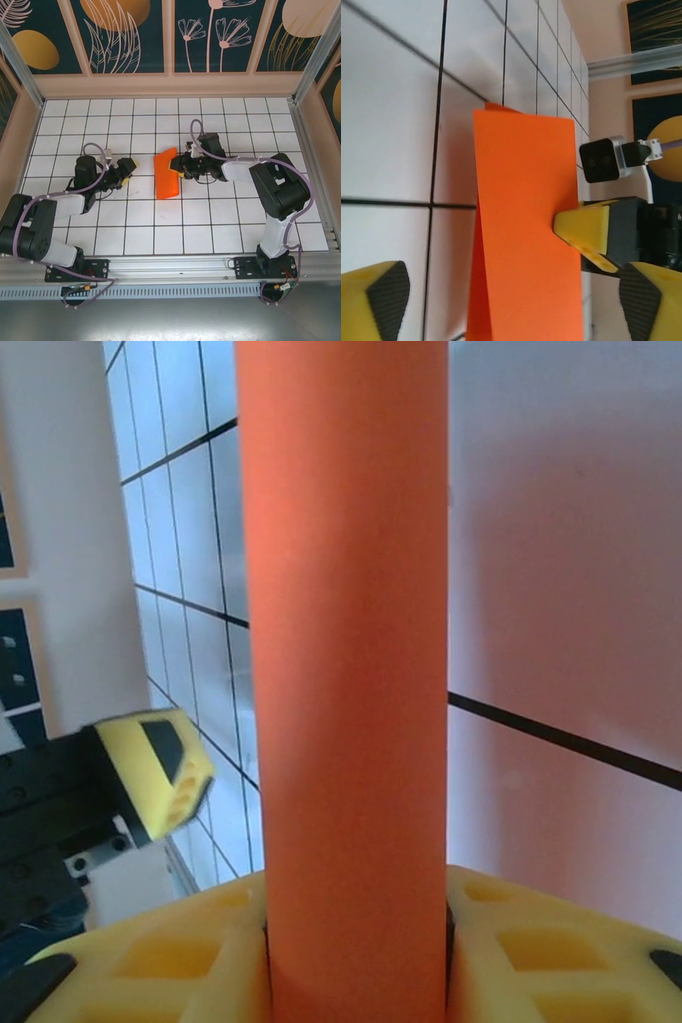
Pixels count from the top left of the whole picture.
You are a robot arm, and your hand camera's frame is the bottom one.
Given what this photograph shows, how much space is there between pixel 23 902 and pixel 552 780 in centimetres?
20.7

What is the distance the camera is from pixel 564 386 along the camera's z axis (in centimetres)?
11.3

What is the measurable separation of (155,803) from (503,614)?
0.168 meters

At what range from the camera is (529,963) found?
71mm

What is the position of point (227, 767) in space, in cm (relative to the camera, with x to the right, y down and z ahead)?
(-7.8, 6.0, 38.9)

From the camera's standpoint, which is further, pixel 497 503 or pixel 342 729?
pixel 497 503

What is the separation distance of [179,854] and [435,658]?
2.115ft

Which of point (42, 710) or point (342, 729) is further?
point (42, 710)

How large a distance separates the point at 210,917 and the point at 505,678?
3.78 inches

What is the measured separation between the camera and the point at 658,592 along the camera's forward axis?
0.103 m

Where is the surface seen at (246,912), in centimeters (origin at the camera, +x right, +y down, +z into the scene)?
(-1.2, 3.0, 7.4)

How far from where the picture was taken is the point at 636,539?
10.5 cm

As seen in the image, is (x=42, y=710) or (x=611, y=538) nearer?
(x=611, y=538)

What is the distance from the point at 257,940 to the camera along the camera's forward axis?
6.9 centimetres

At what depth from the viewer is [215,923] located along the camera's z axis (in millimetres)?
71

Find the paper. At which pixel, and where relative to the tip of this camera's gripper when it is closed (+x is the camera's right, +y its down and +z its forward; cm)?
(344, 626), offset (-0.3, -4.0, -4.4)

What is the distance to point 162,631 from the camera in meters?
0.512

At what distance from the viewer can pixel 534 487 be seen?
124 mm
